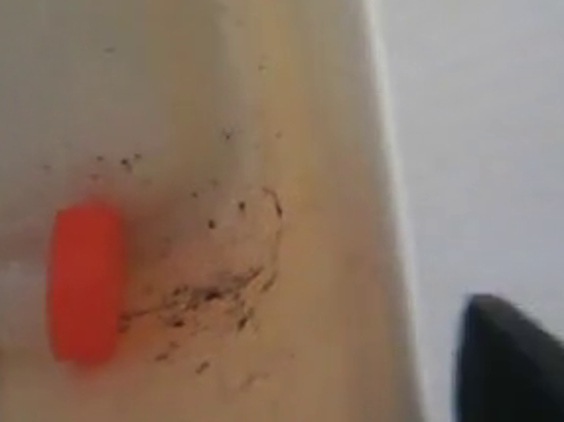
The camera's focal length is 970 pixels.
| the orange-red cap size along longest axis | 39 millimeters |
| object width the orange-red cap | 18 millimeters |
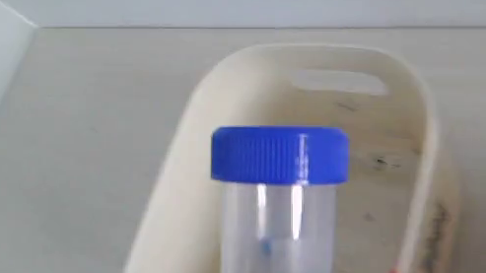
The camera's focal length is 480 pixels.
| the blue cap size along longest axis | 30 millimeters |
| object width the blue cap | 12 millimeters |
